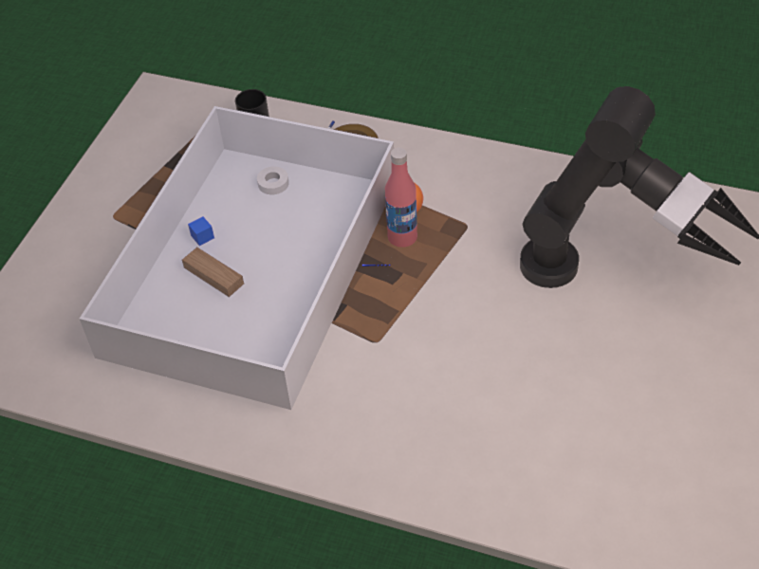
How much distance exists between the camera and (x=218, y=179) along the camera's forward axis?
8.112ft

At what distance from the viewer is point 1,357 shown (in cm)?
219.5

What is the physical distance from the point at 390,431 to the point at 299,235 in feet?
1.67

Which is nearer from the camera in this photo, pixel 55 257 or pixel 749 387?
pixel 749 387

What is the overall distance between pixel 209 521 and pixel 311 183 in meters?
1.01

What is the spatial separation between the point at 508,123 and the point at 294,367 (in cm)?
204.5

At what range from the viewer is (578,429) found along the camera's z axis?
203.3 centimetres

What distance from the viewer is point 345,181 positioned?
245.1 cm

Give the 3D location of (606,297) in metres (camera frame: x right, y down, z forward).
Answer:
(0.437, 0.025, 2.222)

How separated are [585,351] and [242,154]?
34.65 inches

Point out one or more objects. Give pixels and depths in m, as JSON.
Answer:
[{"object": "block", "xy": [212, 271], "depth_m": 2.268}]

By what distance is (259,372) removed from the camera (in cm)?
202.3

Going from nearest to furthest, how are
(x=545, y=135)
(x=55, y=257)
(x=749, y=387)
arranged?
(x=749, y=387)
(x=55, y=257)
(x=545, y=135)

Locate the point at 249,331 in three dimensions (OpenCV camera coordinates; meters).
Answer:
(-0.247, 0.089, 2.202)

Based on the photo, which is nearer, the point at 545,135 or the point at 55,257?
the point at 55,257

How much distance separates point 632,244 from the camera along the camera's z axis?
7.566 feet

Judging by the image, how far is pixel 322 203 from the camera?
2413 millimetres

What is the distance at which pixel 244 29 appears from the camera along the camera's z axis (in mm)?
4279
